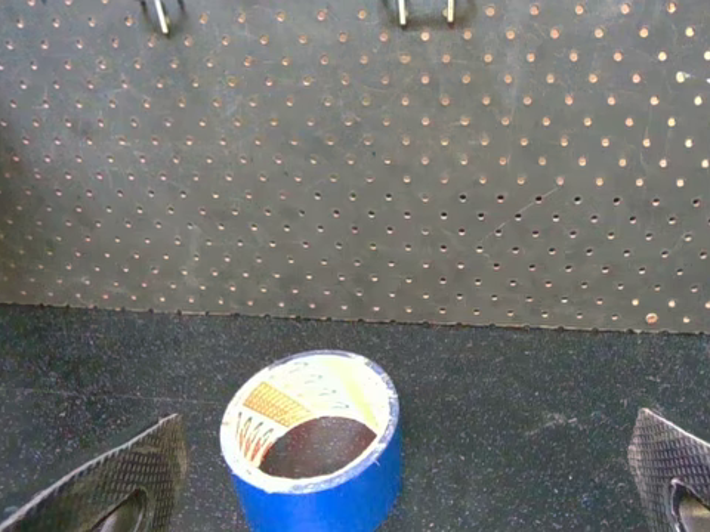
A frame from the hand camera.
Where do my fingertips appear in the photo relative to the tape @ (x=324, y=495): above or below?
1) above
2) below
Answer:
1
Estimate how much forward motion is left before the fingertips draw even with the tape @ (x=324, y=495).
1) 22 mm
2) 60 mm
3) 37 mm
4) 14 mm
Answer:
2
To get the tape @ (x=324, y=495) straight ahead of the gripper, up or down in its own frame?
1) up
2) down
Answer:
2
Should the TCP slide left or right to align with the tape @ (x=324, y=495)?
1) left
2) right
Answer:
1
